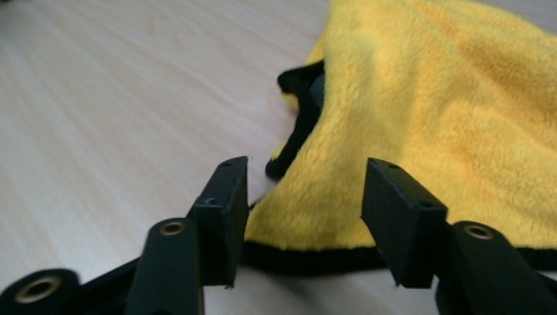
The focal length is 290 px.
Euclidean the yellow cloth at (426,124)–the point at (293,229)	10.6 cm
the point at (124,28) depth	23.4 cm
viewer distance to the yellow cloth at (426,124)	16.2 cm
front-most of the point at (83,163), the point at (398,211)	The point at (398,211)
the point at (53,97) z-depth	19.1 cm
